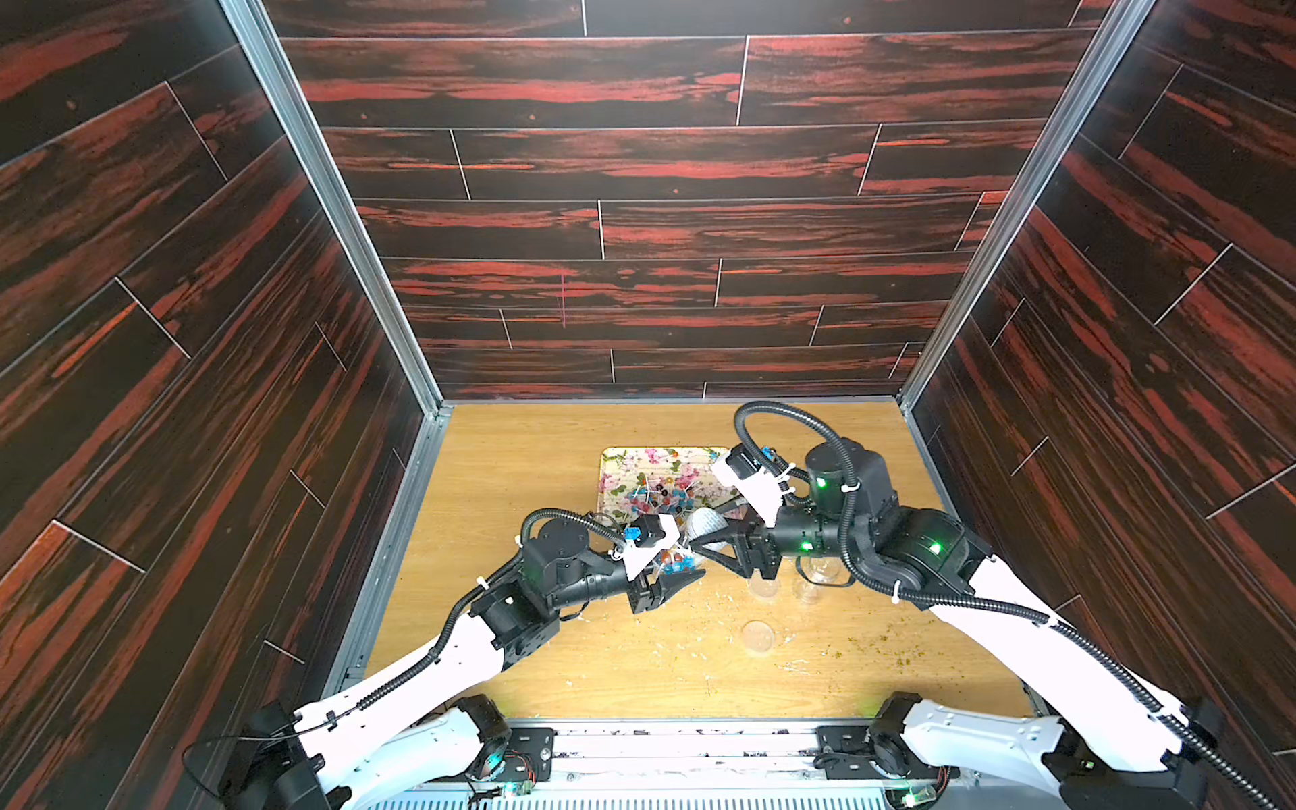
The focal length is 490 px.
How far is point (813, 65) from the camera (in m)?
0.71
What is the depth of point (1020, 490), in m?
0.89
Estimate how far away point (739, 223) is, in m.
0.89
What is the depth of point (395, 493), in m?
1.10
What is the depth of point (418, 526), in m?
1.01
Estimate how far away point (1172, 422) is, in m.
0.62
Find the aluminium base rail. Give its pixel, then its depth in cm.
(626, 765), 75.1 cm
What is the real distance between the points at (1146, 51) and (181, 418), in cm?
132.5
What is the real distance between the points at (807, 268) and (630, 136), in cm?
40.8
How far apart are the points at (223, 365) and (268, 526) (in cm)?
23.7
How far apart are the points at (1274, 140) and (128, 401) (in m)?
1.24
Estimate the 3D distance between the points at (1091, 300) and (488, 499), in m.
1.09
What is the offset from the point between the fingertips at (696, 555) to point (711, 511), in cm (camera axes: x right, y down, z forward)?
1.4, -6.4, -4.2
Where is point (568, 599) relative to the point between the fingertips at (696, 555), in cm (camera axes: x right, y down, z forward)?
-16.0, 3.7, -7.5
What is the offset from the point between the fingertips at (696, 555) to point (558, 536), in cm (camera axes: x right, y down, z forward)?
-16.4, -4.6, -11.8
